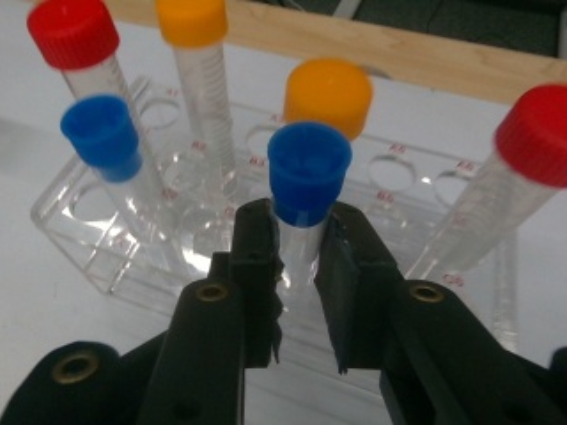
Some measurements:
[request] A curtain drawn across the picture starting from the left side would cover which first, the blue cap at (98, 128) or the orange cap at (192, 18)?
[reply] the blue cap
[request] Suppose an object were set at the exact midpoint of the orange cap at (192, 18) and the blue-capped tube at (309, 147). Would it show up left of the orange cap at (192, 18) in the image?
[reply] no
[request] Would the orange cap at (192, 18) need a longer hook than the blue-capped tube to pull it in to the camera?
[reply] yes
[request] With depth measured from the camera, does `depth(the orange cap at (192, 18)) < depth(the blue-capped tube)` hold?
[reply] no
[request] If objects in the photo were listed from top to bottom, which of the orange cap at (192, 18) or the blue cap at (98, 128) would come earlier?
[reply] the orange cap
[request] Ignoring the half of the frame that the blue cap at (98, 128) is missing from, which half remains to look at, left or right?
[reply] left
